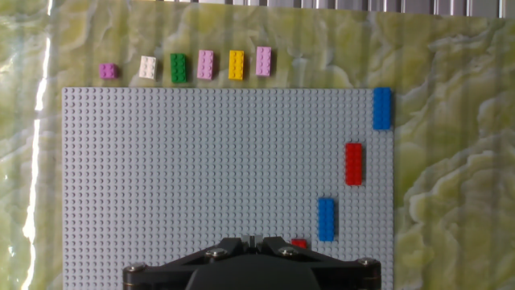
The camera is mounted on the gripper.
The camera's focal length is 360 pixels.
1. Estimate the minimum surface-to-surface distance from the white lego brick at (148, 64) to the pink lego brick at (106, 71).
1.0 inches
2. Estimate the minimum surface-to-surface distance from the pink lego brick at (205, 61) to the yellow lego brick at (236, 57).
0.7 inches
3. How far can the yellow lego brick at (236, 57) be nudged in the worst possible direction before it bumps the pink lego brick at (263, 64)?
0.6 inches
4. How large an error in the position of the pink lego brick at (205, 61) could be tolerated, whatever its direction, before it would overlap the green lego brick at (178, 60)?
0.5 inches
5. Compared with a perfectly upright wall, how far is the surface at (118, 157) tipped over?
88 deg
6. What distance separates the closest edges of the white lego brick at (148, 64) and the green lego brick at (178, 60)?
0.7 inches
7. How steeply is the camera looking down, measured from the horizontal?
89 deg
